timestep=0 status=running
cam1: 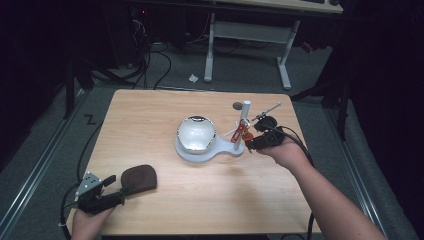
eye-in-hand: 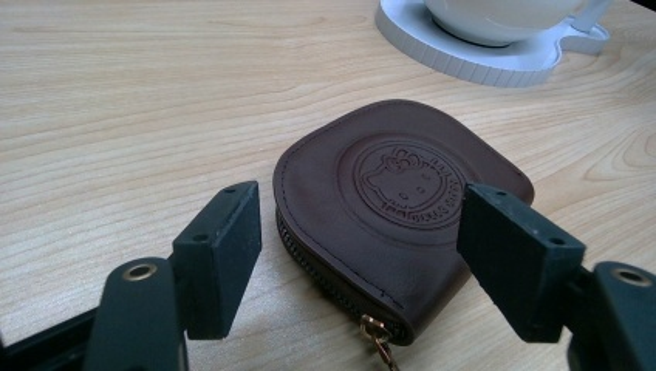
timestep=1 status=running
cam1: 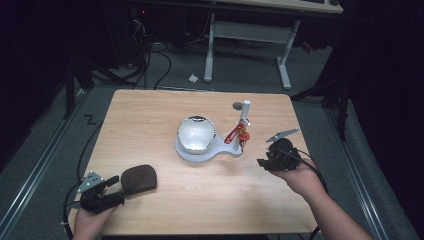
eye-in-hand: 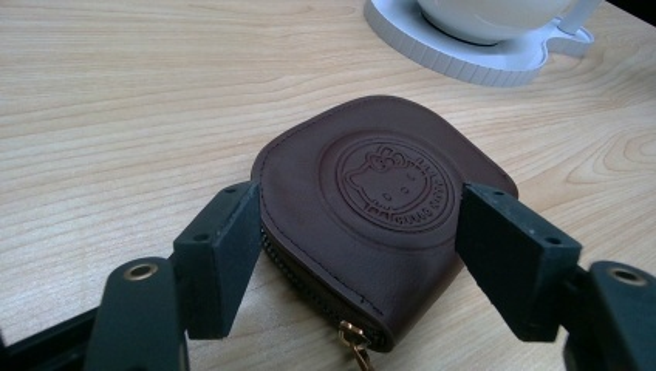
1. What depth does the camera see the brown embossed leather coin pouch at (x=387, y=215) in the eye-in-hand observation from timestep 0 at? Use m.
I'd estimate 0.128 meters.
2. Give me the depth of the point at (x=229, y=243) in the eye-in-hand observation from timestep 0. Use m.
Depth: 0.075 meters.
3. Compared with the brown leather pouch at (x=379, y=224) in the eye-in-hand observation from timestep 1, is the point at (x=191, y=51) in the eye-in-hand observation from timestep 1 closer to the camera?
No.
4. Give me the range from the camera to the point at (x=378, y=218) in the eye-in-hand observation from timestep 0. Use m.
It's roughly 0.127 meters from the lens.
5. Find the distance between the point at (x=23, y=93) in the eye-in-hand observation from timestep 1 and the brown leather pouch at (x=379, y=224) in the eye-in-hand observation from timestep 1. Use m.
~0.175 meters
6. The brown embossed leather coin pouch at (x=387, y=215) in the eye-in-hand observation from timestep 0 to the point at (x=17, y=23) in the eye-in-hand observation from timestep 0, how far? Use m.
Looks like 0.260 meters.
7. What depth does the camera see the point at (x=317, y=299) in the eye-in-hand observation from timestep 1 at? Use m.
I'd say 0.113 meters.
